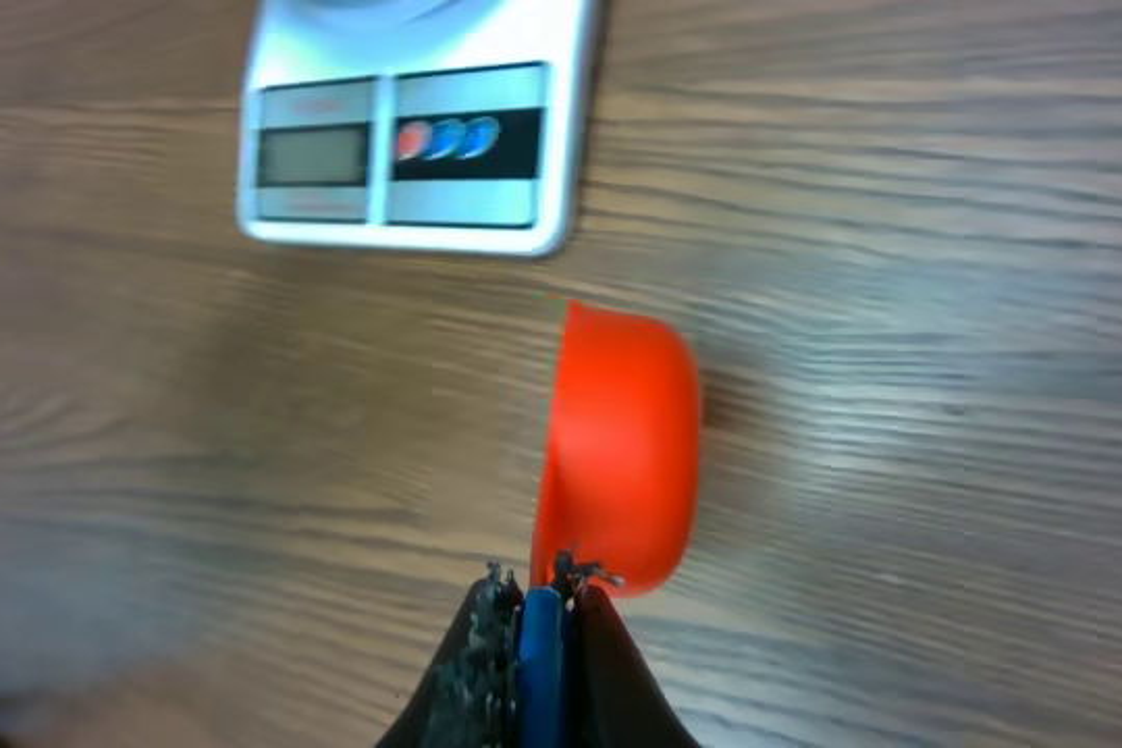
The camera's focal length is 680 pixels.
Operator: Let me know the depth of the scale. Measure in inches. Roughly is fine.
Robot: 10
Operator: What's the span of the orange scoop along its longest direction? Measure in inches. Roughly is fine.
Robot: 2
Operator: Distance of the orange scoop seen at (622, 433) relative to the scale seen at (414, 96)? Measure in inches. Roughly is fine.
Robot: 7
